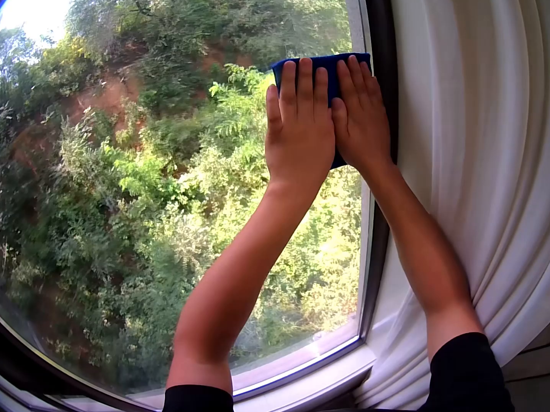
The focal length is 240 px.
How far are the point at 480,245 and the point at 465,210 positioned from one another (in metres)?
0.054

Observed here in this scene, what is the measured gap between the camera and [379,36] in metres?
0.259

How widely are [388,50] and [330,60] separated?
0.099m

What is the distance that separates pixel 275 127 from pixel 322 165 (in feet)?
0.255

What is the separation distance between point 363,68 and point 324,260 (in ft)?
16.194

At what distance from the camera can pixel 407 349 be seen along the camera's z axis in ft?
1.587

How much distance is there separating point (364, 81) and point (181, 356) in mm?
455

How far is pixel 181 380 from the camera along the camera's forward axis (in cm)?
21.6

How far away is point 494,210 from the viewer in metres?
0.178

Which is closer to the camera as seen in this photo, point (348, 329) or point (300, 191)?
point (300, 191)

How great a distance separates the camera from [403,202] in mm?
299

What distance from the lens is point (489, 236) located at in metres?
0.197

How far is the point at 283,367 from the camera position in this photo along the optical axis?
88.3 centimetres

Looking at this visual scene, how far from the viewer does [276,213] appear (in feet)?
0.910

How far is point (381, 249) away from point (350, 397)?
128.8cm

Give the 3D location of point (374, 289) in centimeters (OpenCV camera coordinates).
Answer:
(28.0, 24.2, 60.4)

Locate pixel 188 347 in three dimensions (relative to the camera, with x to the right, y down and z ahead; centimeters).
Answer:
(-11.5, 17.8, 24.7)

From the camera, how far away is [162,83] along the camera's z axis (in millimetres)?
7612

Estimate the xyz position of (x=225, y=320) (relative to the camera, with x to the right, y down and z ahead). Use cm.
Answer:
(-6.3, 13.5, 25.5)
